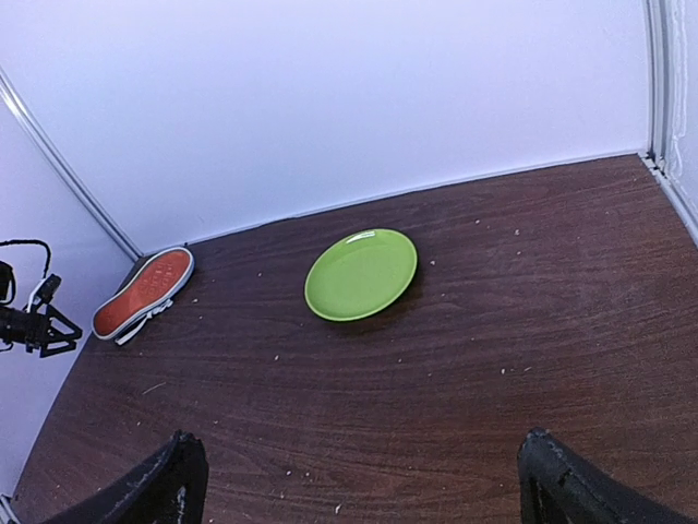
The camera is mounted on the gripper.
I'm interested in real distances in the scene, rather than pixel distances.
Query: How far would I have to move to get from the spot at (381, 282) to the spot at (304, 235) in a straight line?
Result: ~20.6 centimetres
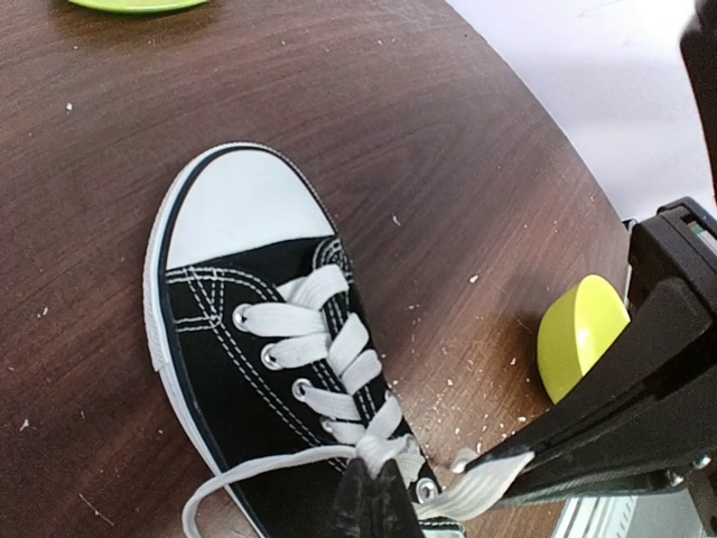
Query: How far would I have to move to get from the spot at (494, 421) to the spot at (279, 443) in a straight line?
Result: ~14.9 centimetres
